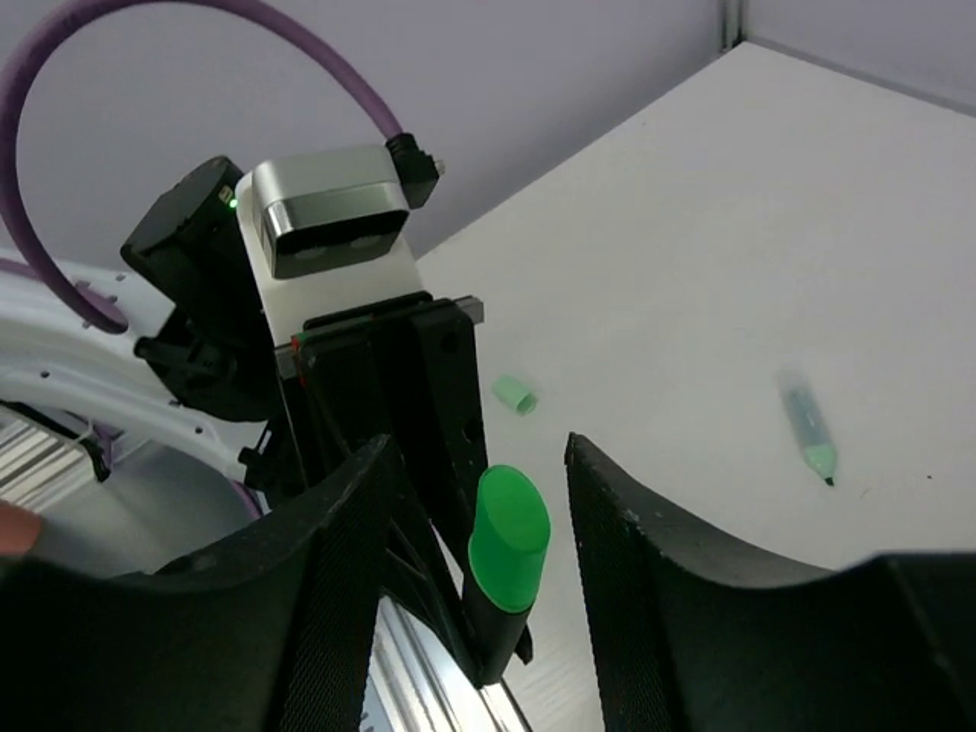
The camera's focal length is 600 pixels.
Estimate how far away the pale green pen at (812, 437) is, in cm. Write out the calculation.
Actual size ≈ 8.7 cm
Edges: (791, 387), (832, 484)
Apparent size = √((832 - 791)² + (484 - 387)²) = 105 px
Depth = focal length · actual size / apparent size = 600 · 8.7 / 105 = 49.7 cm
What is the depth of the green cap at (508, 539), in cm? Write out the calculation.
Actual size ≈ 2.0 cm
Edges: (473, 533), (547, 546)
Apparent size = √((547 - 473)² + (546 - 533)²) = 75 px
Depth = focal length · actual size / apparent size = 600 · 2.0 / 75 = 16.0 cm
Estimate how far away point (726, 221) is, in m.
0.633
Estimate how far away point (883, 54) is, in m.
0.686
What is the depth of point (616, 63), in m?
0.795
